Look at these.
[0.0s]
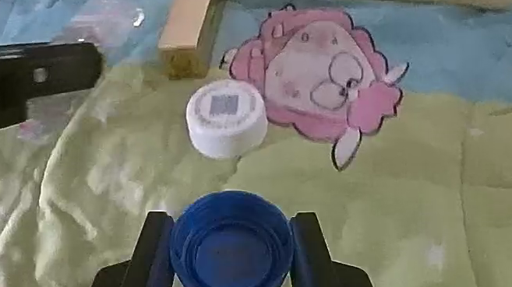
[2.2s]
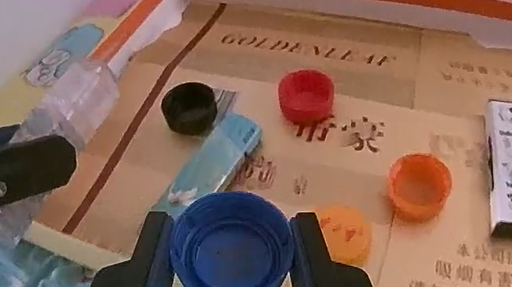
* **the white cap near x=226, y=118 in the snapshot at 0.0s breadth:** 3 cm
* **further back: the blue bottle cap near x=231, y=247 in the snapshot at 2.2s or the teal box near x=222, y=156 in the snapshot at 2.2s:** The teal box
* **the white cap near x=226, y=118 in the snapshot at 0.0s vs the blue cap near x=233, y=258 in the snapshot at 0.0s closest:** The blue cap
